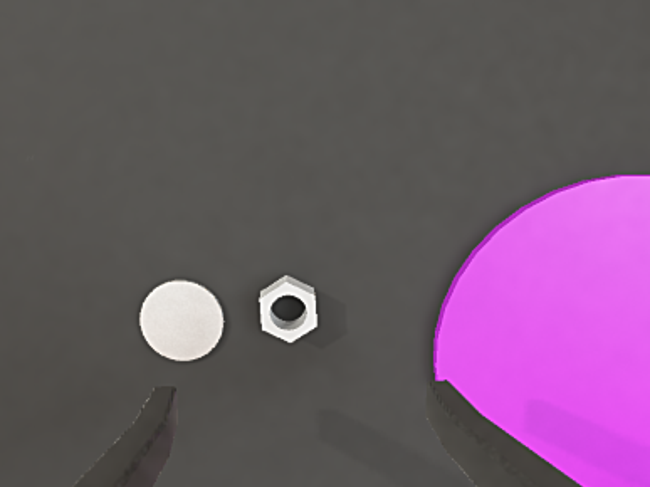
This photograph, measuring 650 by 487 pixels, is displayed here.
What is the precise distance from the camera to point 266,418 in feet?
0.652

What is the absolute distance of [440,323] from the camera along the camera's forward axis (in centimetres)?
19.2

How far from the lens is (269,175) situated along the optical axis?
18.4cm

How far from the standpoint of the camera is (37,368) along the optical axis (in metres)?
0.191

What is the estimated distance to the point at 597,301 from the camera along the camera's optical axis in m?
0.193

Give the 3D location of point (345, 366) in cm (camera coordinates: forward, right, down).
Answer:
(19.7, 0.6, 3.8)

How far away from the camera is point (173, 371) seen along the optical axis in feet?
0.637

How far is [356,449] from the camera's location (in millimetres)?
203

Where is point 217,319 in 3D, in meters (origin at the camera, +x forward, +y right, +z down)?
(0.190, -0.033, 0.023)

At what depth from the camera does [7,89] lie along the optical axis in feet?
0.574
